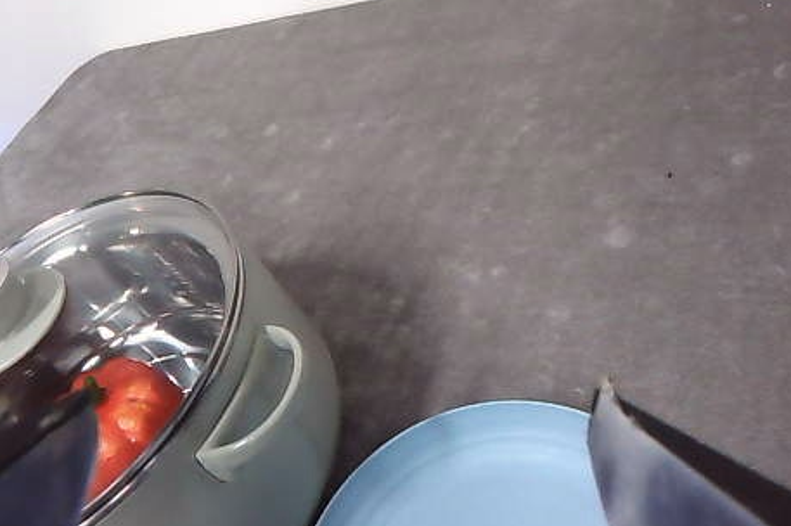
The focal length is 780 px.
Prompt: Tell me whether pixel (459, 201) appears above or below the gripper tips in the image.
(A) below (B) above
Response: B

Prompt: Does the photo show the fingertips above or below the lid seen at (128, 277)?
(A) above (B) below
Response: B

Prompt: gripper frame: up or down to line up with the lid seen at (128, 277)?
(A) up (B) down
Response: B

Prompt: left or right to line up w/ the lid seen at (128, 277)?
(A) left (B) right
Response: A

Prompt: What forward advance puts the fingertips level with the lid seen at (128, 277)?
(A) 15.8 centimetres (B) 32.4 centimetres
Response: B

